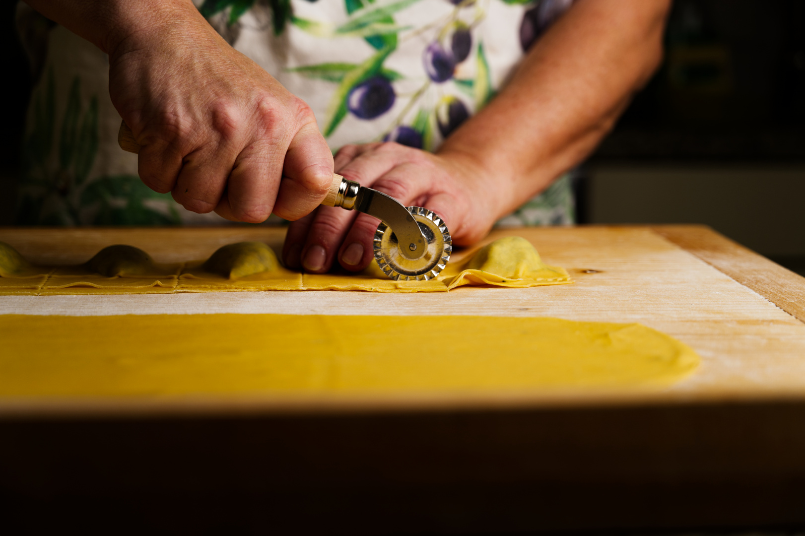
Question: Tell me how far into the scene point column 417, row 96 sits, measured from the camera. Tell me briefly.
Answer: Approximately 56.7 cm.

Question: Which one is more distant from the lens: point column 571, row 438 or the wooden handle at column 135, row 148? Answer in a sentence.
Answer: The wooden handle at column 135, row 148, it's more distant.

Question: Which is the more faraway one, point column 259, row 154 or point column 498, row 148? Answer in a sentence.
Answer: I think point column 498, row 148.

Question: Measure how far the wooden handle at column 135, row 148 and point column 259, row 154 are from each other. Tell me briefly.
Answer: ~5.9 cm

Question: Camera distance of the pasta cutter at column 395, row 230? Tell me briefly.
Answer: Depth: 44.0 cm.

